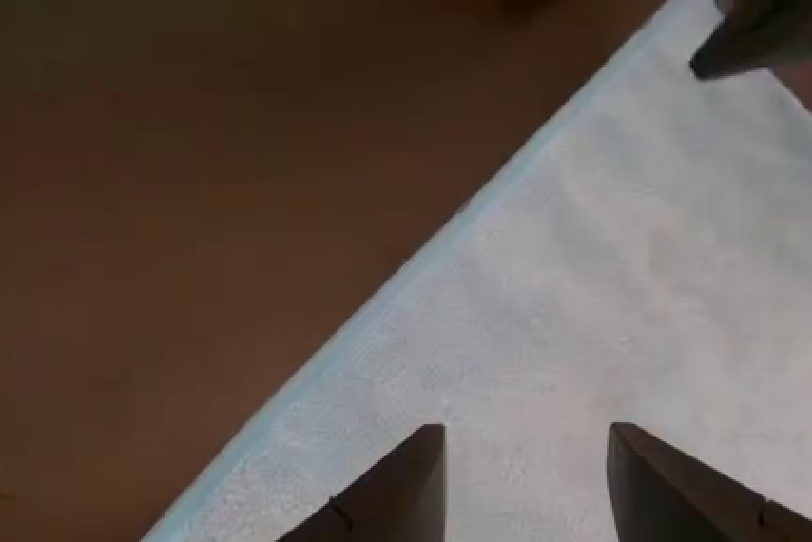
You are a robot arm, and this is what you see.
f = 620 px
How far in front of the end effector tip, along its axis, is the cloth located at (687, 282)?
approx. 156 mm
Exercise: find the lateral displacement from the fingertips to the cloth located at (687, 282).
right by 79 mm
